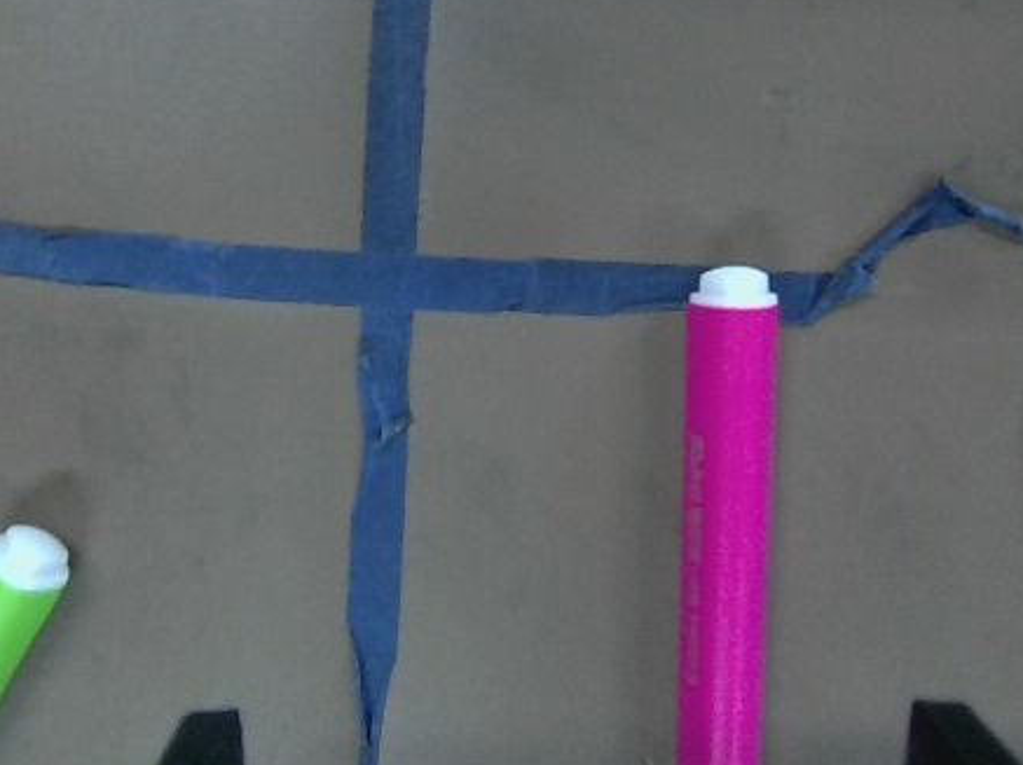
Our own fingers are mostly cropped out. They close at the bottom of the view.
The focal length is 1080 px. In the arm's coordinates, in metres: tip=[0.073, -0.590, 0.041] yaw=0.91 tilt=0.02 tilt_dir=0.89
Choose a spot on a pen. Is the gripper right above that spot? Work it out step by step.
Pen: at (731, 307)
Where the gripper would land: (549, 627)
Offset right in the picture ~ 0.032 m
Offset up in the picture ~ 0.062 m
Picture right, in the arm's axes = (cos(yaw), sin(yaw)) = (cos(0.91), sin(0.91)) = (0.614, 0.790)
Picture up, in the arm's axes = (-sin(yaw), cos(yaw)) = (-0.790, 0.614)
Move = offset right * picture right + offset up * picture up = 0.032 * (0.614, 0.790) + 0.062 * (-0.790, 0.614) = (-0.029, 0.063) m
Target = tip + move = (0.073, -0.590) + (-0.029, 0.063) = (0.044, -0.527) m
Length of the move = sqrt((-0.029)**2 + 0.063**2) = 0.069 m
Lined up (within 0.02 m)? 0.069 >= 0.02, so no
